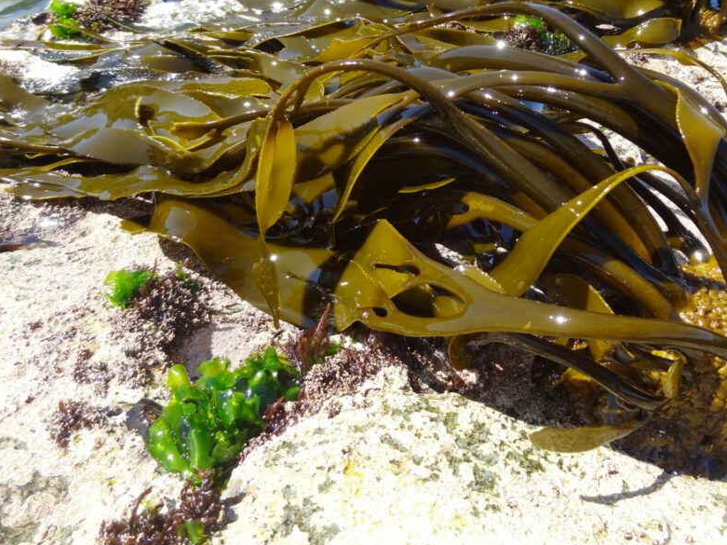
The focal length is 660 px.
Is pixel column 48, row 415 less than 110 cm away from where the picture was taken? Return a boolean.
true

farther from camera: pixel column 189, row 345 or pixel column 235, row 439?
pixel column 189, row 345

What distance is the green algae clump seen at column 218, row 412 from the camera at in centimeters?
52.0

